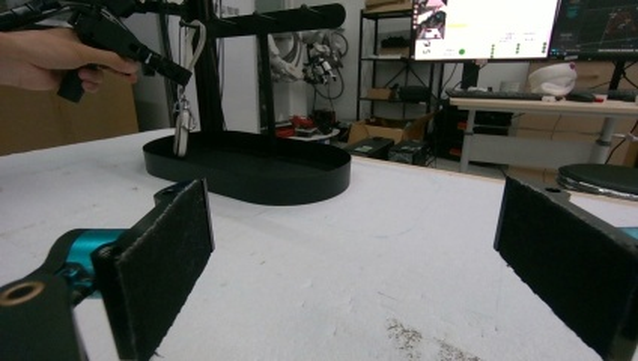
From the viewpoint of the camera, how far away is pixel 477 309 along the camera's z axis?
7.45 inches

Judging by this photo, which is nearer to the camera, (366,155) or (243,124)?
(366,155)

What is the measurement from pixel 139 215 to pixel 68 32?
25.1 centimetres

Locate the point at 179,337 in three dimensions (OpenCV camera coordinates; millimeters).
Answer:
(-72, 82, 169)

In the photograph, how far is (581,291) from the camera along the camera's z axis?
0.07 meters

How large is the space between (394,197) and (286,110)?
9.041ft

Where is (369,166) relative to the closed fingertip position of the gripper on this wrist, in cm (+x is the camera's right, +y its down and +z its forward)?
(6.2, -2.6, 34.6)

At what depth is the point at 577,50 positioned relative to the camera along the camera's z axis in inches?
54.81

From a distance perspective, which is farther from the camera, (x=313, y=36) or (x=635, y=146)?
(x=313, y=36)

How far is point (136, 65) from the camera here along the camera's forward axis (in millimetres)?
408

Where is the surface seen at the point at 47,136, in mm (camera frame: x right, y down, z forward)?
(-1024, -167, 1226)

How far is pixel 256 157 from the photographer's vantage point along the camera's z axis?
0.50 m

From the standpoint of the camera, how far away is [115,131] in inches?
55.72

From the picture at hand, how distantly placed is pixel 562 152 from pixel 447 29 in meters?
0.80

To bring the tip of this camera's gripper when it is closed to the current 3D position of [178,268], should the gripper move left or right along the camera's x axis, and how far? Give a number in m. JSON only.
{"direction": "left", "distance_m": 0.041}

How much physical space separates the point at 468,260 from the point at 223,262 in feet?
0.58

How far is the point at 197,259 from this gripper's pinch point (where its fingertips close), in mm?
51

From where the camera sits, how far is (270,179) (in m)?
0.32

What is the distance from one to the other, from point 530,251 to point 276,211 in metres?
0.25

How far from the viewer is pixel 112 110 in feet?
4.55

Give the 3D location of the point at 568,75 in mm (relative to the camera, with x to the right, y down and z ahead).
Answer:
(1070, -447, 1391)

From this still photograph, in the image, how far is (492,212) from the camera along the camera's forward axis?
314 millimetres

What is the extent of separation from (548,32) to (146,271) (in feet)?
5.84

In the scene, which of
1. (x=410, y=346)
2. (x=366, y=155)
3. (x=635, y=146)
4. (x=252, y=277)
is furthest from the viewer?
(x=635, y=146)

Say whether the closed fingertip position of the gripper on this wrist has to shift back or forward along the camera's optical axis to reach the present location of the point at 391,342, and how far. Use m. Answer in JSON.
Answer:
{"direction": "forward", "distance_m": 0.054}

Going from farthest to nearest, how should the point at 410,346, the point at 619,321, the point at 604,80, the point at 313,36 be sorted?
the point at 313,36, the point at 604,80, the point at 410,346, the point at 619,321

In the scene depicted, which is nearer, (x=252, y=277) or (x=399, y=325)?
(x=399, y=325)
